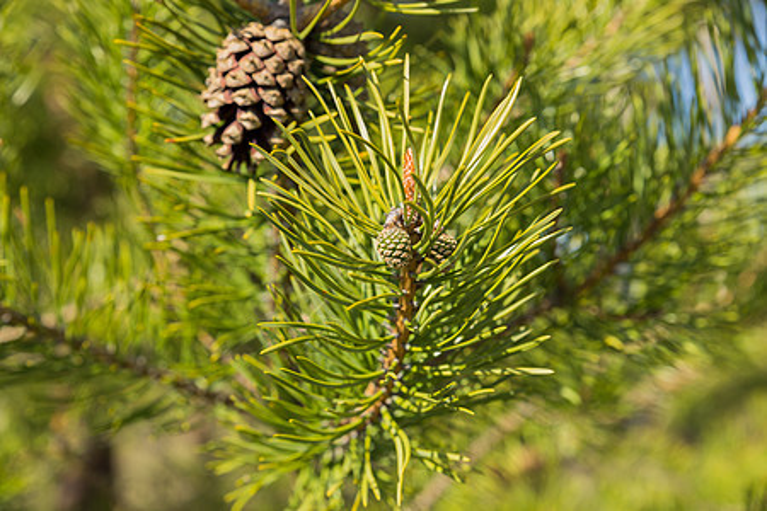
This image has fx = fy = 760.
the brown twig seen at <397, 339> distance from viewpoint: 20.7 centimetres
